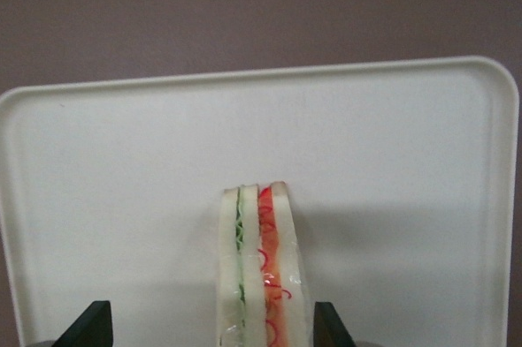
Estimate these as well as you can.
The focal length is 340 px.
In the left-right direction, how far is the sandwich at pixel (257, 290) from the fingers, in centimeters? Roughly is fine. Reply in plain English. Seen from the wrist camera, the sandwich at pixel (257, 290) is offset from the fingertips by 2 cm right.
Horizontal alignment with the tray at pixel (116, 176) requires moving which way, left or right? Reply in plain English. The lateral correction needed for the tray at pixel (116, 176) is to the left.
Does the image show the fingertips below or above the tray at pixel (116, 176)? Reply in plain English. In the image, the fingertips are below the tray at pixel (116, 176).
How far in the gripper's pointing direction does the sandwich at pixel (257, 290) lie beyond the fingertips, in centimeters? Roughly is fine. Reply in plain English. The along-axis distance from the fingertips to the sandwich at pixel (257, 290) works out to 4 cm.
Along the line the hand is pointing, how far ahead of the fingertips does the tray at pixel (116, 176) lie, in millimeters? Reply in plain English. The axial distance from the jaws to the tray at pixel (116, 176) is 106 mm.
